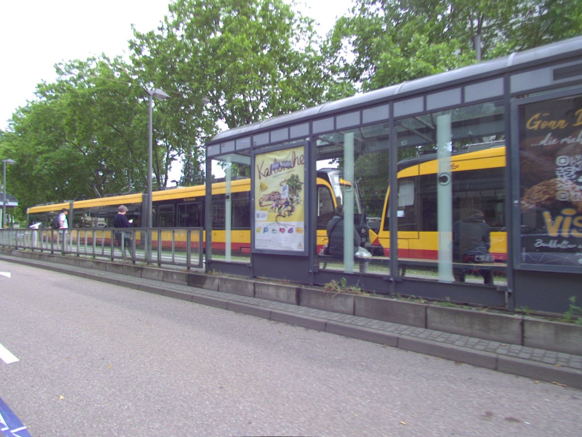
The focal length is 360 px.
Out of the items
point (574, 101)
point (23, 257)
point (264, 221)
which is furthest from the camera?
point (23, 257)

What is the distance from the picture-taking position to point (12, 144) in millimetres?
44736

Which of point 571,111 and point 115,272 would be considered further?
point 115,272

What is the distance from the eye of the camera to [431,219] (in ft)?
15.4

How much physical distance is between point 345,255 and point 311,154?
1.70m

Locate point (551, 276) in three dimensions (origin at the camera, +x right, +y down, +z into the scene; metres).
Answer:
(2.74, 0.59, 3.94)

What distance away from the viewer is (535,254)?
4.04m

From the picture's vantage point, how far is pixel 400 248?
5085 millimetres

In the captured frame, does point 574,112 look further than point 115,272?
No

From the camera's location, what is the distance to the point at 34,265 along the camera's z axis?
1299 centimetres

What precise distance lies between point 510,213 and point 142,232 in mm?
7987

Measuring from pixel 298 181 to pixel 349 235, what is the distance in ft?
4.20

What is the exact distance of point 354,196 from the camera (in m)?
5.45

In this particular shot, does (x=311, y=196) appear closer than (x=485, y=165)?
Yes

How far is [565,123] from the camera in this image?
3.95m

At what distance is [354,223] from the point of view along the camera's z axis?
5.44m

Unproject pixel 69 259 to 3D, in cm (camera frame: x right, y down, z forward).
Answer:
(-755, 136, 1210)

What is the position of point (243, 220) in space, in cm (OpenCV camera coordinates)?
(-217, 7, 1655)

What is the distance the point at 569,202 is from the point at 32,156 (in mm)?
47152

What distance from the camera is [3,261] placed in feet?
50.6

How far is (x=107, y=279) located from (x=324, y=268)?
6.17 meters

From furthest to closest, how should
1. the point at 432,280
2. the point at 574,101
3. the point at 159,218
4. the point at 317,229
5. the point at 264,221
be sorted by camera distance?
the point at 159,218 > the point at 432,280 > the point at 264,221 > the point at 317,229 > the point at 574,101

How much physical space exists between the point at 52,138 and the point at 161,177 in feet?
42.1
